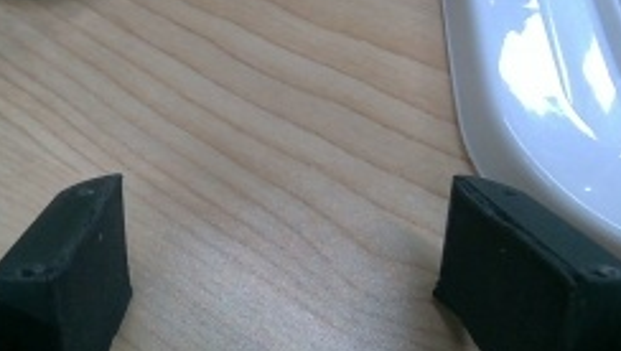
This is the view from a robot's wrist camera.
<question>From the camera, how far is the spot at pixel column 487, row 64 (centimetres)? A rough figure will do. Spell it out.</question>
<answer>Twelve centimetres</answer>
<question>What depth does the camera see the spot at pixel column 181, row 207 at (centimetres)? A rough figure will do. Spell it out.</question>
<answer>Eleven centimetres</answer>
<question>In this picture, how far from the camera is the spot at pixel column 342, row 138 (centimetres)? A rough figure will do. Spell it out.</question>
<answer>Thirteen centimetres</answer>
<question>How far back from the lens is the spot at pixel column 383, row 171 (centimetres)? A rough figure will do. Spell it out.</question>
<answer>Twelve centimetres</answer>
<question>What's the z-distance of the spot at pixel column 347, row 115 from the camera (centimetres)? A rough figure will do. Spell it out.</question>
<answer>Thirteen centimetres</answer>
<question>The spot at pixel column 97, row 128 is how far from the camera (centimetres)? A rough figure will do. Spell it out.</question>
<answer>Twelve centimetres</answer>
<question>How far would I have to move to get from the spot at pixel column 487, row 64 to the spot at pixel column 375, row 209 in a straight line (centimetres)? A rough figure will do. Spell it out.</question>
<answer>Four centimetres</answer>
<question>How long would a straight line from the spot at pixel column 181, row 207 to the spot at pixel column 347, row 115 be (centimetres)? A rough figure will do. Spell it out.</question>
<answer>Four centimetres</answer>
